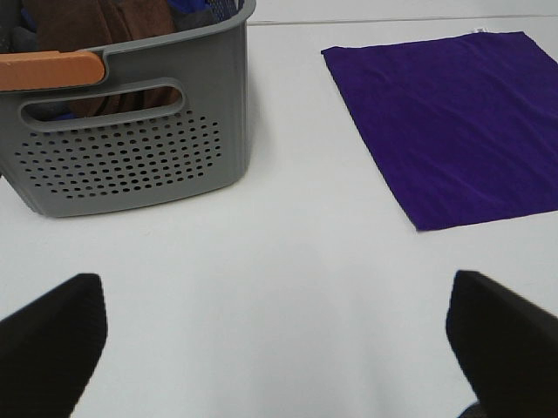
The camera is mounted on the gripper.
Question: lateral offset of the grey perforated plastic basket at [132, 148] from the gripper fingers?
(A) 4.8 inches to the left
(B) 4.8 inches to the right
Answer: (A)

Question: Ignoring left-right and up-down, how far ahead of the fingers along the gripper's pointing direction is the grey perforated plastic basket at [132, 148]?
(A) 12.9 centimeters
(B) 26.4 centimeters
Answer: (B)

